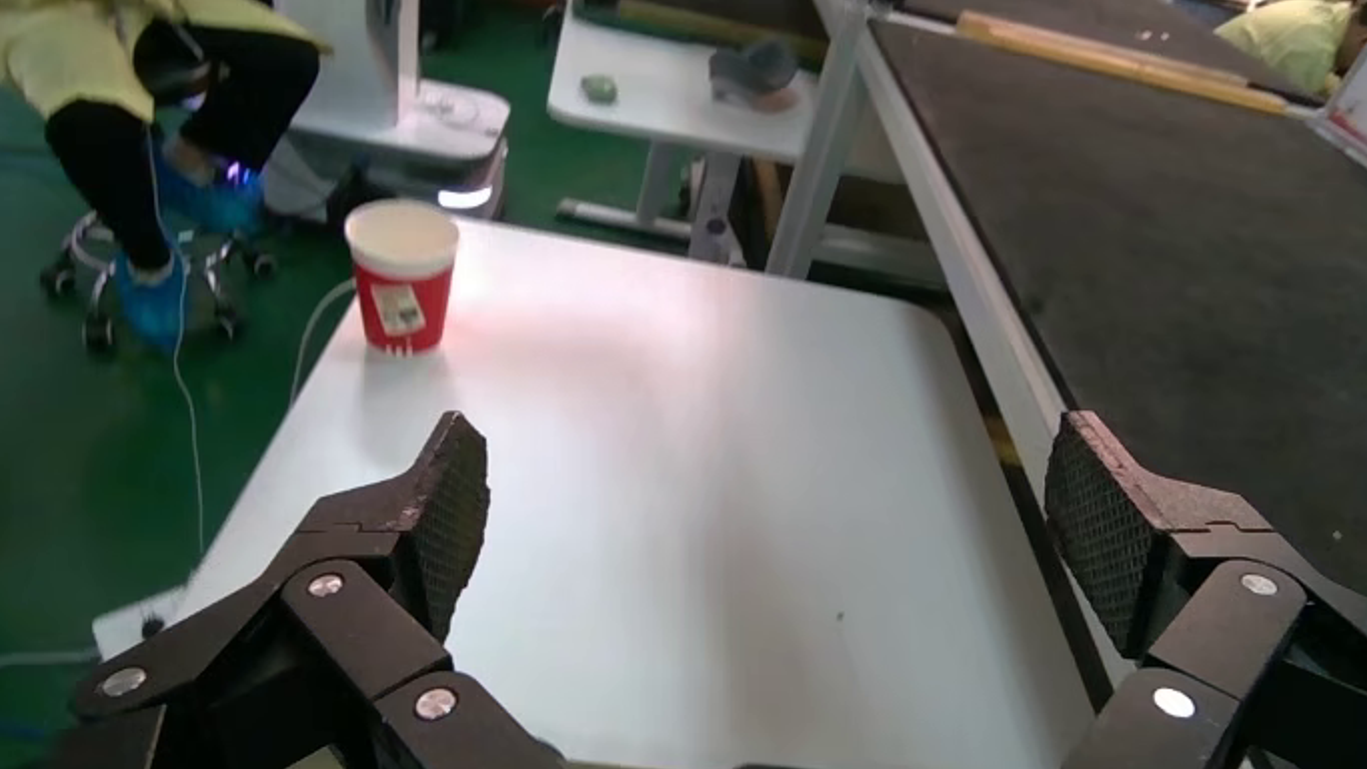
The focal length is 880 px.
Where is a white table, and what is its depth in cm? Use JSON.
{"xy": [653, 497], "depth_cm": 65.3}
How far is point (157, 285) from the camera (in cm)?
167.2
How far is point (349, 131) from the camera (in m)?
2.095
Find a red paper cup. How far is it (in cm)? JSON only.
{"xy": [397, 277], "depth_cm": 65.1}
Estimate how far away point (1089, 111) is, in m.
0.884
